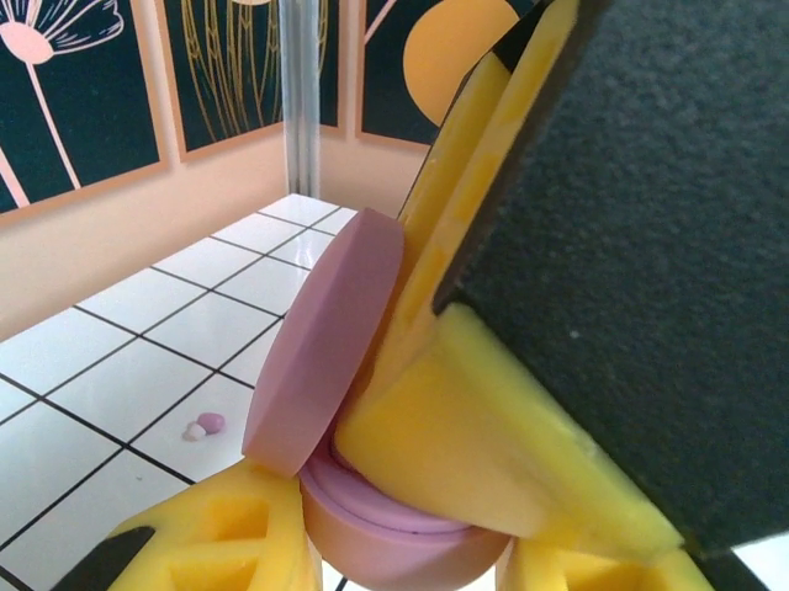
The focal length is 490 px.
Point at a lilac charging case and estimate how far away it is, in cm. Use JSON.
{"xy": [395, 542], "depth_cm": 6.6}
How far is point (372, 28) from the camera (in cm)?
69.3
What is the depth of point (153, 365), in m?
0.45
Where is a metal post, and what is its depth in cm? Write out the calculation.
Location: (300, 99)
Endpoints: (283, 100), (320, 99)
Apparent size = sqrt((320 - 283)**2 + (100 - 99)**2) = 37 px
True size ~ 5.8 cm
Depth = focal length * true size / apparent size = 490 * 5.8 / 37 = 76.8 cm
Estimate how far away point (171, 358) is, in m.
0.46
